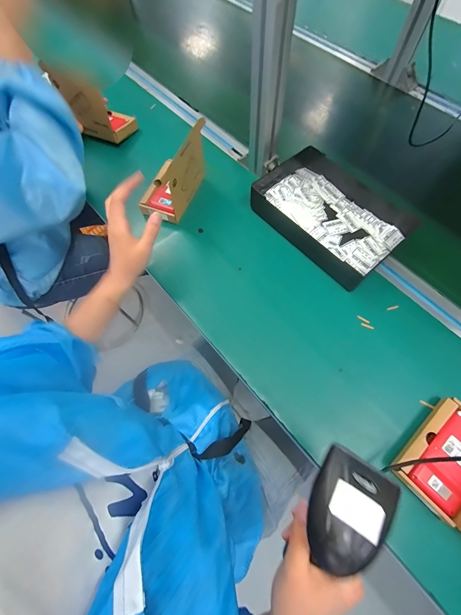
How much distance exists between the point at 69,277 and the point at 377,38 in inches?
61.04

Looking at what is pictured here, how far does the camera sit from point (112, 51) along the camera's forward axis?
90.0 centimetres

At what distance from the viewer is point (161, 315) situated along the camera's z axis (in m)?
1.29

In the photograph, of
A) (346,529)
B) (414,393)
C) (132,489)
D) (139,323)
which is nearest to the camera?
(346,529)

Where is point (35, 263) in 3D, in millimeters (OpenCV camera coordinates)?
(-471, -107, 668)

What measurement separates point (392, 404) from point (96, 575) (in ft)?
1.30

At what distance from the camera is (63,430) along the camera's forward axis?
20.7 centimetres

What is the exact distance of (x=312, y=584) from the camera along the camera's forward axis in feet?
0.77

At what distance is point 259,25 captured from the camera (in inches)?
13.98

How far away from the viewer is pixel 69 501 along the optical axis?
200 millimetres

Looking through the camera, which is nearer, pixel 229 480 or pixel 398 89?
pixel 229 480

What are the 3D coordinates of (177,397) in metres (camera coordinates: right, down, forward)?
(-0.099, 0.169, 0.520)

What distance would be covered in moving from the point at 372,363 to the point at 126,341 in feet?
3.54

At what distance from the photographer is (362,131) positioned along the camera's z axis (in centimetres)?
83.8

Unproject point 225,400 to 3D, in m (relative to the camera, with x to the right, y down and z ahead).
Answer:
(-0.010, 0.183, 0.547)

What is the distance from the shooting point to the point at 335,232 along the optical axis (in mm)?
508

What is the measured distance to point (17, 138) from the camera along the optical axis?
16.87 inches

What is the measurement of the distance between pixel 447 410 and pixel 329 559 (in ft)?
0.89

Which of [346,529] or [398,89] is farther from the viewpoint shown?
[398,89]

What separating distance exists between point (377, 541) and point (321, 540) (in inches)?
1.64

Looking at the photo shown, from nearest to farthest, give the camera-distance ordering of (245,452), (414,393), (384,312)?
(414,393) < (384,312) < (245,452)

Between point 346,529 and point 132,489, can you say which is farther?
point 132,489

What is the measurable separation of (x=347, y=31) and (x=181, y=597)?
185.7 cm
